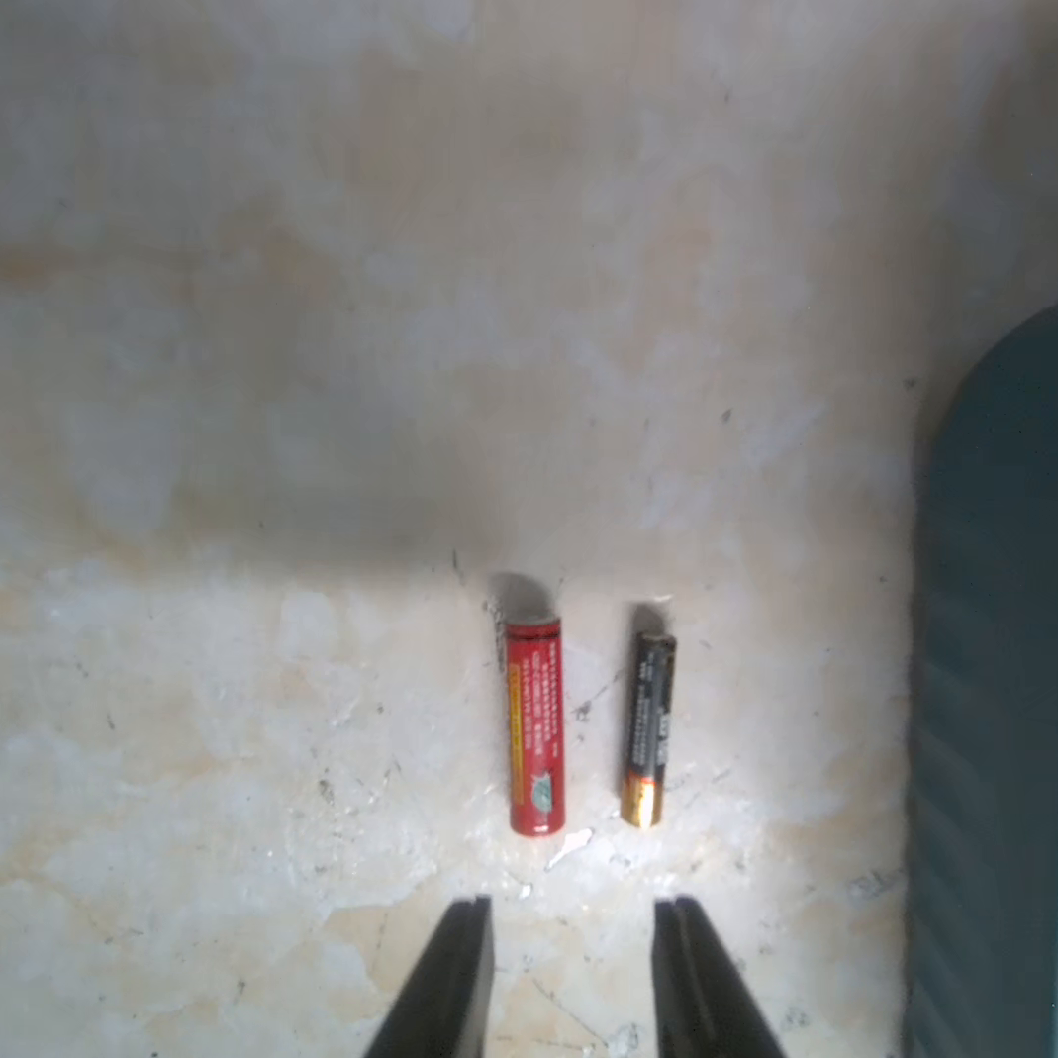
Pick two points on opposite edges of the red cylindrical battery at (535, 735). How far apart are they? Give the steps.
Physical size ≈ 4.6 cm
Edges: (531, 623), (540, 835)
Apparent size = √((540 − 531)² + (835 − 623)²) = 212 px
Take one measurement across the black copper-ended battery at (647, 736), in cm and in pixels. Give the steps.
Physical size ≈ 4.4 cm
Edges: (640, 826), (657, 633)
Apparent size = √((657 − 640)² + (826 − 633)²) = 194 px
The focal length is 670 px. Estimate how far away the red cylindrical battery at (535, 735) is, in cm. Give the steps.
Distance from the camera = focal length × physical size / apparent size = 670 × 4.6 / 212 = 14.5 cm
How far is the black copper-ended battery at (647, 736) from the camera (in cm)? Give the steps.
Distance from the camera = focal length × physical size / apparent size = 670 × 4.4 / 194 = 15.2 cm
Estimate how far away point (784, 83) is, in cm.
14.5
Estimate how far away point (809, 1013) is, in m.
0.178
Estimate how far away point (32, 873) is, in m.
0.159
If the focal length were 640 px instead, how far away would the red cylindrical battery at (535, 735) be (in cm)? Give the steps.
Distance from the camera = focal length × physical size / apparent size = 640 × 4.6 / 212 = 13.9 cm
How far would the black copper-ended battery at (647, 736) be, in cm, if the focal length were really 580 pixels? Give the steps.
Distance from the camera = focal length × physical size / apparent size = 580 × 4.4 / 194 = 13.2 cm
